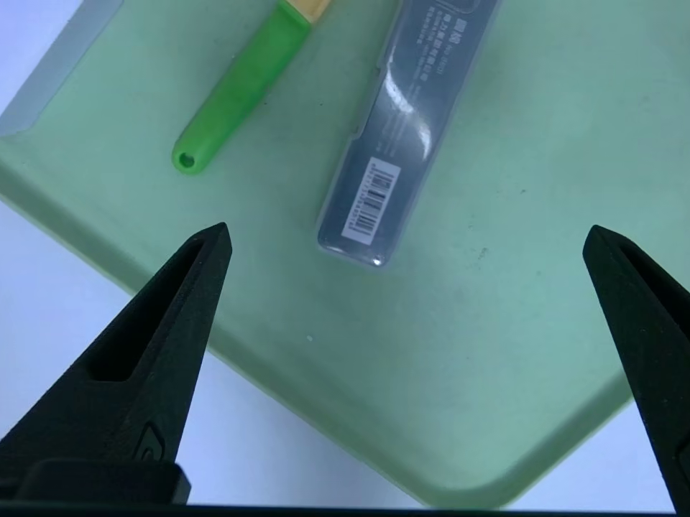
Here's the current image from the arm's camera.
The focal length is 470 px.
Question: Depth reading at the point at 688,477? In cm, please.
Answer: About 7.4 cm.

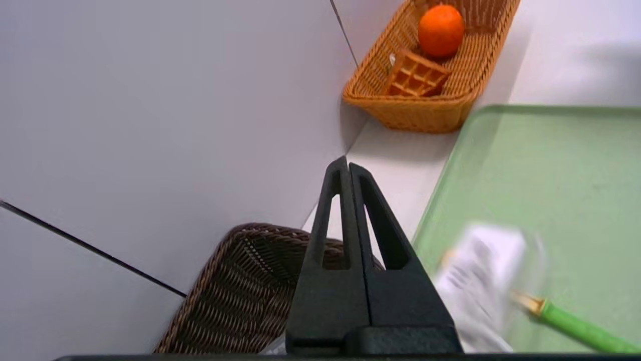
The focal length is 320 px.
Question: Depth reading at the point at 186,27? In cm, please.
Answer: About 29.1 cm.

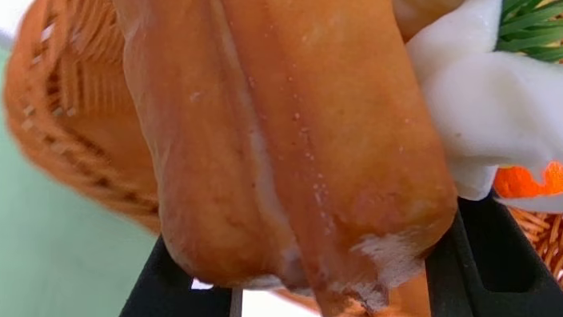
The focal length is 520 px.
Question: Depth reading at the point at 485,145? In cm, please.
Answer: About 7.3 cm.

